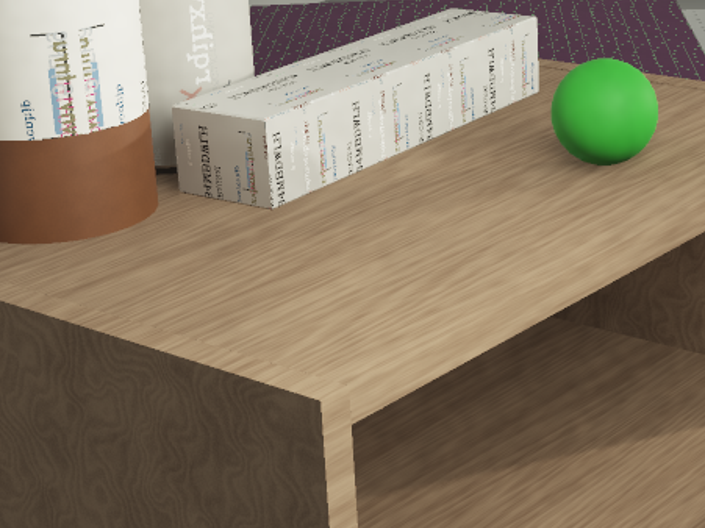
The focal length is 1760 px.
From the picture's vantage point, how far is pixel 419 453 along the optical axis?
0.77 meters

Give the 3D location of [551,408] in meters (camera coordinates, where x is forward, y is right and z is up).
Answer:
(0.807, 0.091, -0.066)

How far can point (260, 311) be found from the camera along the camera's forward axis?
57.8cm

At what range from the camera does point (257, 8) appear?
241.3 cm

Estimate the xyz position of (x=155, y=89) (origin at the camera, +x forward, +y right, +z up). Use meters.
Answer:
(0.714, -0.080, 0.071)

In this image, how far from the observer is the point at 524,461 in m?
0.76

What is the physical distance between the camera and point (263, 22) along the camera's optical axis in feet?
7.62

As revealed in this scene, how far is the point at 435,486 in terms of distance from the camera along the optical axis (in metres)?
0.74

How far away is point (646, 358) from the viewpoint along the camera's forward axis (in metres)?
0.85

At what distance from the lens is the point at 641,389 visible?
820 millimetres

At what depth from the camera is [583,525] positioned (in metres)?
0.70

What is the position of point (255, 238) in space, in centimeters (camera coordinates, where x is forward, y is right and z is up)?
(64.8, -3.6, 0.9)
